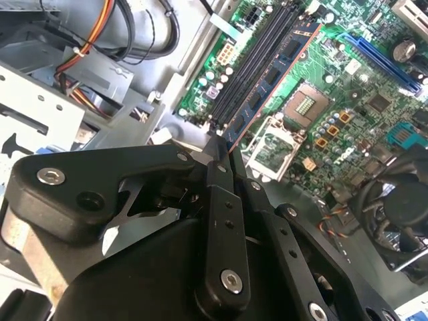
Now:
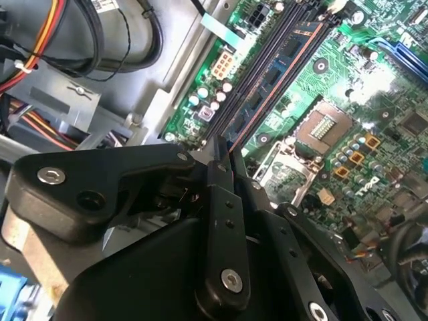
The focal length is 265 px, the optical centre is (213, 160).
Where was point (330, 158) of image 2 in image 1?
[311, 131]
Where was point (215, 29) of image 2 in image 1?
[220, 25]
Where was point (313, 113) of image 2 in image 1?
[297, 93]
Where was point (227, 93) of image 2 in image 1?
[229, 76]
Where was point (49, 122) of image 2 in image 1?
[88, 98]
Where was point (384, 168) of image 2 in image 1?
[356, 140]
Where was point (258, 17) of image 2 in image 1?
[253, 16]
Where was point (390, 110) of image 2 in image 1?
[358, 91]
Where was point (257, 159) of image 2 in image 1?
[252, 131]
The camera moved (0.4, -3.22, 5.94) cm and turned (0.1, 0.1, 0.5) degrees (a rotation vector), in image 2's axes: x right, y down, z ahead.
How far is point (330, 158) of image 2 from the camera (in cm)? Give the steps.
Same point in image 1: (311, 131)
Lens distortion: small
With the camera's turn undone = (311, 131) rotated by (-0.1, -0.1, -0.5) degrees = (310, 131)
Disparity in y = 131 - 158 = -27 px
Pixels from centre = 131 - 160 = -29 px
Depth = (focal length × move down - pixels from centre × move ahead) / disparity = (265 × (-3.22) - (-29) × 5.94) / (-27) = (-853.3 - (-172.26)) / (-27) = -681.04 / (-27) = 25.2 cm
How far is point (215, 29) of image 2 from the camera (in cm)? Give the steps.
Same point in image 1: (220, 25)
Lens distortion: small
With the camera's turn undone = (220, 25) rotated by (-0.1, -0.1, -0.5) degrees = (218, 26)
Disparity in x = 218 - 215 = 3 px, too small to triangulate
Estimated depth ≈ 18.2 cm
